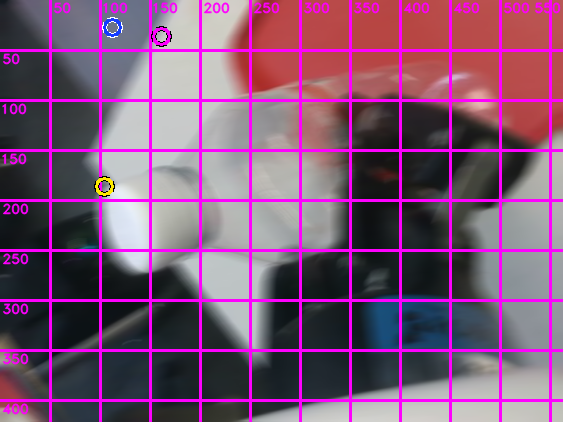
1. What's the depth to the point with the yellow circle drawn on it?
194.4 cm
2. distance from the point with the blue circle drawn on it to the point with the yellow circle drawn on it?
137.3 cm
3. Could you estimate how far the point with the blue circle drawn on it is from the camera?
64.9 cm
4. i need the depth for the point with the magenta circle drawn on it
57.8 cm
